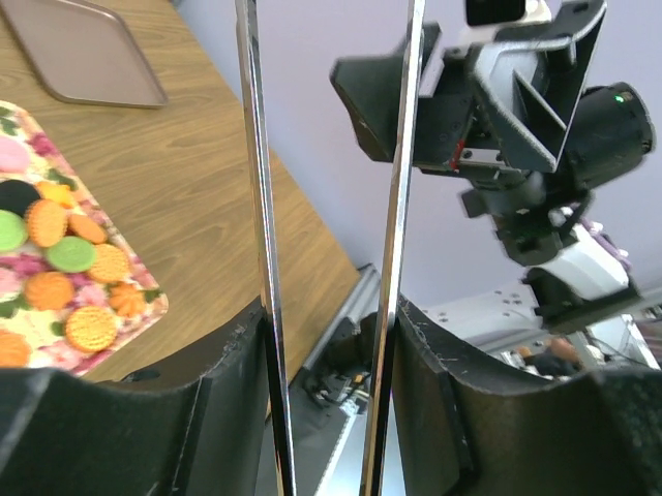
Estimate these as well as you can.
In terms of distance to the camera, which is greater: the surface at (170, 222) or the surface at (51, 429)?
The surface at (170, 222).
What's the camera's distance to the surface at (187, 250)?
Approx. 56.8 centimeters.
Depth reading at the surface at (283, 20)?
Approx. 77.6 centimeters.
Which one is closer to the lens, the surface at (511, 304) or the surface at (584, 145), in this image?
The surface at (584, 145).
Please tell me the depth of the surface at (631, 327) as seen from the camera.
Approx. 90.6 centimeters.
